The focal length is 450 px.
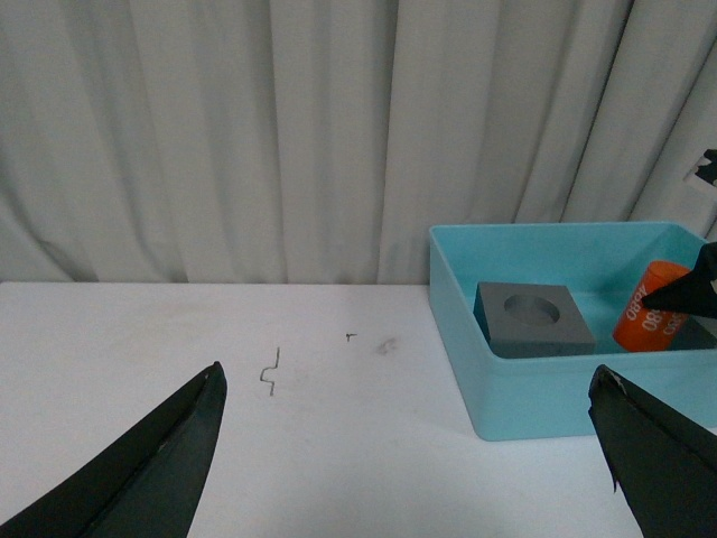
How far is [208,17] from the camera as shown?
1.373 ft

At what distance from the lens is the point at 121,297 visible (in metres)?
0.579

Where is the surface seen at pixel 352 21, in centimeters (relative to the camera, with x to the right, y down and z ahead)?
(-0.5, -23.9, 41.8)

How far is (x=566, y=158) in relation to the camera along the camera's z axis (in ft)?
1.646

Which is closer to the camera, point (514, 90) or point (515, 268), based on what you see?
point (514, 90)

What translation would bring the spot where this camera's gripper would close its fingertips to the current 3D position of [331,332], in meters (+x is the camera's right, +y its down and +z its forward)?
(-0.040, 0.045, 0.421)

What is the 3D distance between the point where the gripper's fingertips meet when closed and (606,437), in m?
0.046

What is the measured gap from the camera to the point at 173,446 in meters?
0.077

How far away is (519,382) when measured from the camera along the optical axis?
34.4cm

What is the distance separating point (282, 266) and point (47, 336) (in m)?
0.285

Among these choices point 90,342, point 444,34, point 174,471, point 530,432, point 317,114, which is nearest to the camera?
point 174,471

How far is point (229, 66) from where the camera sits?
1.467ft

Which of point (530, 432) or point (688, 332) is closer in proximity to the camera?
point (530, 432)

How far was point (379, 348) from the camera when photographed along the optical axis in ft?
1.640

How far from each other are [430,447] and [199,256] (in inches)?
14.60

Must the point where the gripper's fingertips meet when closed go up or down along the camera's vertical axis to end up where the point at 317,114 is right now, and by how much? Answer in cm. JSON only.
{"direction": "up", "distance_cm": 18.9}

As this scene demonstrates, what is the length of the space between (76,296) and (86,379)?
0.562 feet

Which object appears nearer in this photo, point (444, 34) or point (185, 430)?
point (185, 430)

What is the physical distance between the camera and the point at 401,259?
580 millimetres

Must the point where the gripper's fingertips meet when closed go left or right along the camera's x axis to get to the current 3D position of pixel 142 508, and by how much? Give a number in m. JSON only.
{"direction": "left", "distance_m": 0.042}

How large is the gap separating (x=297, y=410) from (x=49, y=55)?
41.5 cm

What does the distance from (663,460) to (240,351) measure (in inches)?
18.01

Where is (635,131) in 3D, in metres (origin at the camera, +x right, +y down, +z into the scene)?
(0.304, -0.158, 0.485)

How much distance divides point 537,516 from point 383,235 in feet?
1.100

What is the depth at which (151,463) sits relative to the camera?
0.232 feet

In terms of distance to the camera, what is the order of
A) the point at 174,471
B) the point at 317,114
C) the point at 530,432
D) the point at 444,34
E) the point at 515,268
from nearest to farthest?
the point at 174,471
the point at 530,432
the point at 444,34
the point at 317,114
the point at 515,268

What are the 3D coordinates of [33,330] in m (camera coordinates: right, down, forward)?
(-0.384, 0.064, 0.524)
